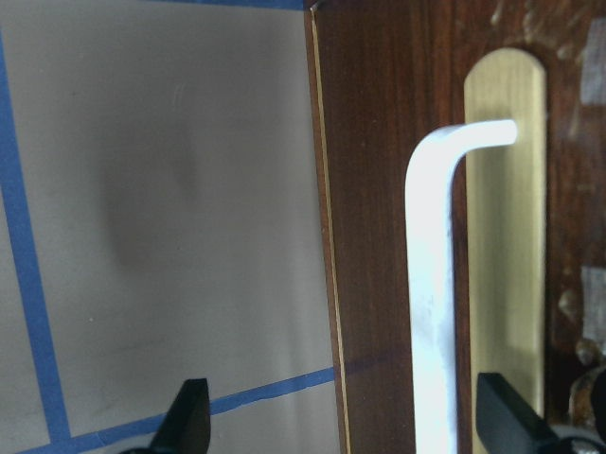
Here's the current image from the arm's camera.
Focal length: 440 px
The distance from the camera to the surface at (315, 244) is twenty-eight centimetres.
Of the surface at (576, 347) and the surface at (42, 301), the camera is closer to the surface at (576, 347).
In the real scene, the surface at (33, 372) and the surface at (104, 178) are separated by eleven centimetres, point to point.
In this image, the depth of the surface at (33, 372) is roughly twenty-three centimetres.
